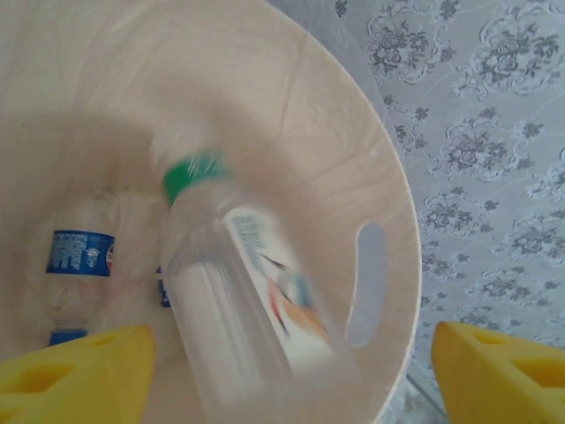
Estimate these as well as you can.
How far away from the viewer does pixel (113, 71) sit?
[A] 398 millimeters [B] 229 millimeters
[B] 229 millimeters

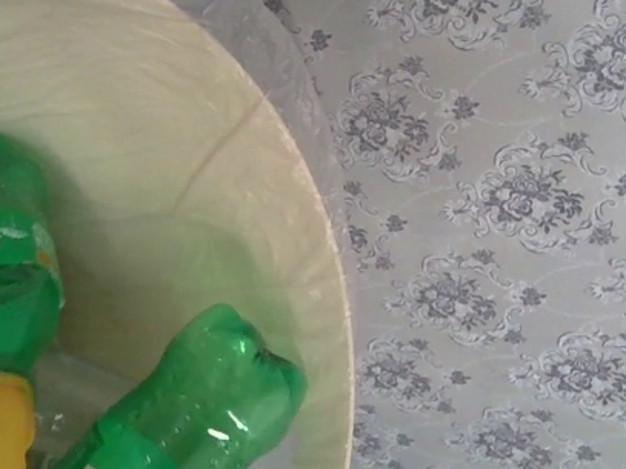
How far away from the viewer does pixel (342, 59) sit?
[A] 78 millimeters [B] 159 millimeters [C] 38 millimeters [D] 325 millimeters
[D] 325 millimeters

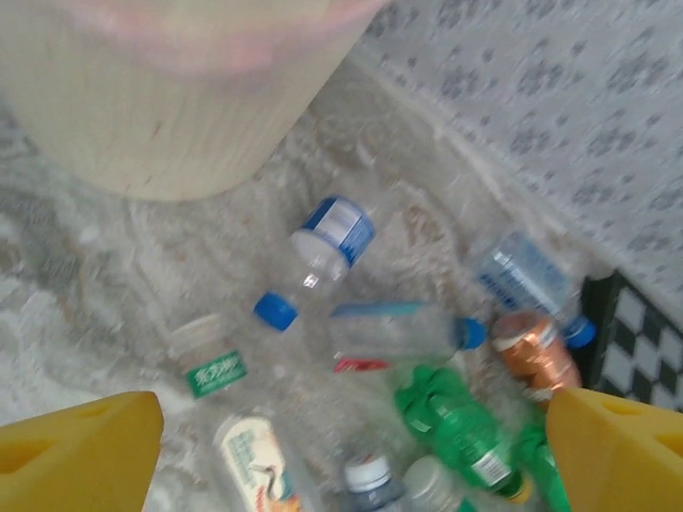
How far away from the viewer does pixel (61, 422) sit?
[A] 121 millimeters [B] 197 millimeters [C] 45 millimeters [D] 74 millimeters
[D] 74 millimeters

